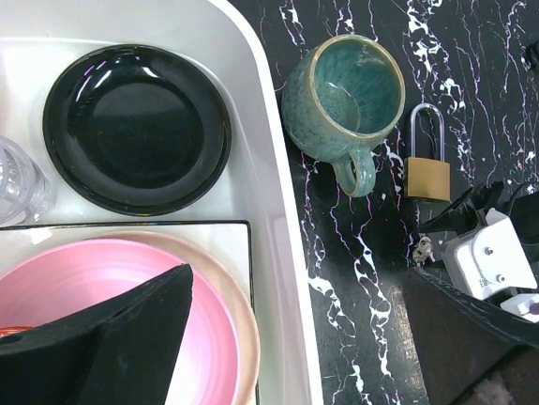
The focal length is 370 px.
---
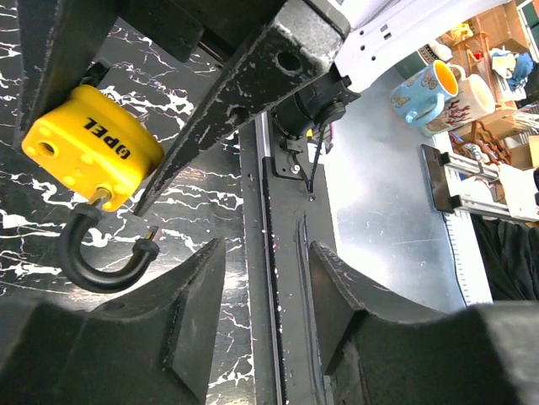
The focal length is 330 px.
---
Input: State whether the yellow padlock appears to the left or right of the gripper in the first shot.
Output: right
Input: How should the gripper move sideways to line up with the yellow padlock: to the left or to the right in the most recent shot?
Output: left
